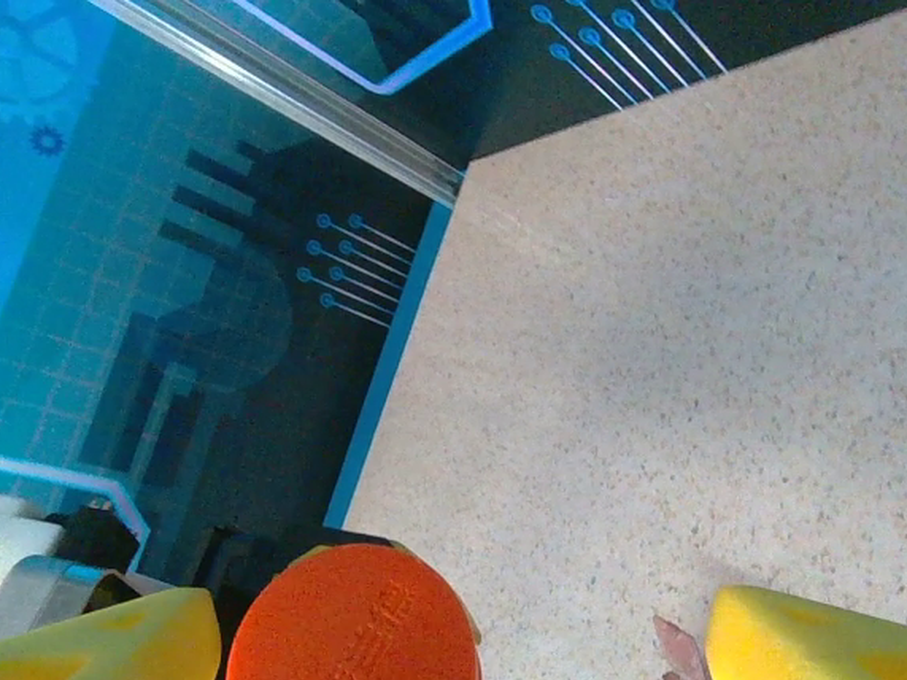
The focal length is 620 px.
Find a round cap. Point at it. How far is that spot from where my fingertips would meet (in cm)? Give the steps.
Where the fingertips would meet: pixel (461, 618), depth ≈ 9.3 cm
Round cap: pixel (355, 660), depth ≈ 12.1 cm
Ahead = object depth - fingertip depth = 12.1 - 9.3 = 2.8 cm
Right of the fingertips ≈ -2.0 cm
Down from the fingertips ≈ 1.9 cm
Total distance = √(ahead² + right² + down²) = √(2.8² + (-2.0)² + 1.9²) = 3.9 cm
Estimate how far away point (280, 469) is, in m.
0.791
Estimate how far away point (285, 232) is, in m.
0.765
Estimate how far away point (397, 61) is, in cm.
63.7
